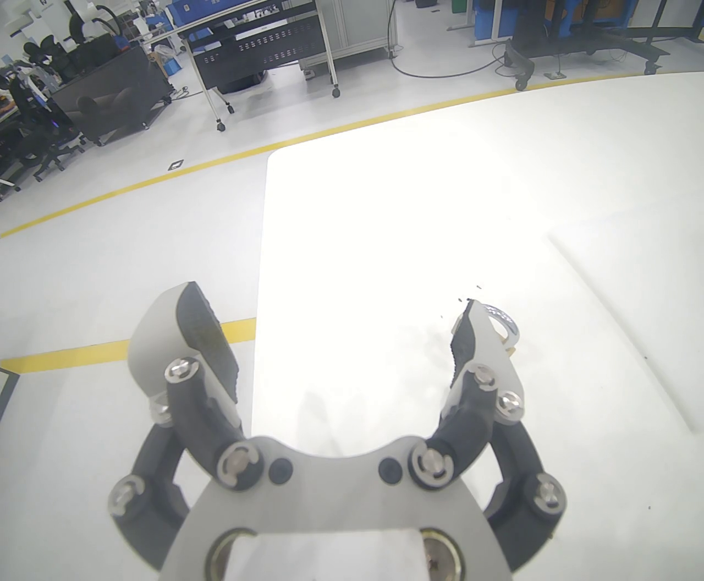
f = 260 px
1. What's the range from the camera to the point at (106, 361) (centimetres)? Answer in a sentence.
In camera coordinates, the point at (106, 361) has a depth of 111.3 cm.
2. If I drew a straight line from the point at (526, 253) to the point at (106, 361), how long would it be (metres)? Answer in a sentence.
The point at (526, 253) and the point at (106, 361) sit about 1.542 m from each other.
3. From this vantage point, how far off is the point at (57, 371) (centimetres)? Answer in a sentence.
The range from the camera to the point at (57, 371) is 111.5 cm.
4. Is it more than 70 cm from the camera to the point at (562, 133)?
No
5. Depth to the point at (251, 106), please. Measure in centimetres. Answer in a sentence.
From the lens, the point at (251, 106) is about 253.6 cm away.
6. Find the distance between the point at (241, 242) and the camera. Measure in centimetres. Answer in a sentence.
In this image, the depth of the point at (241, 242) is roughly 141.4 cm.
